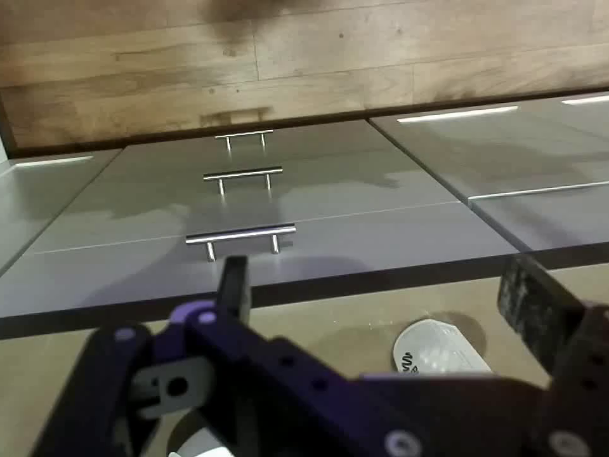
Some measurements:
Pixel (26, 289) is less than 300 mm from camera, true?
=> no
Checking: how far is pixel (121, 32) from pixel (402, 171) (mm)?
=> Taking depth into account, pixel (121, 32) and pixel (402, 171) are 820 mm apart.
Can you tell how far pixel (244, 69) is from the camera (mm)?
=> Pixel (244, 69) lies at roughly 1215 mm from the camera.
What is the direct line distance between pixel (467, 350) and pixel (26, 289) (mm)?
=> The actual distance between pixel (467, 350) and pixel (26, 289) is close to 464 mm.
What's the z-distance of pixel (335, 25) from the camera (mm)?
=> Pixel (335, 25) appears at a camera distance of 1198 mm.
Tell me the distance between the camera and pixel (121, 32). Report lengths in mm.
=> Looking through the camera, pixel (121, 32) is about 1144 mm away.
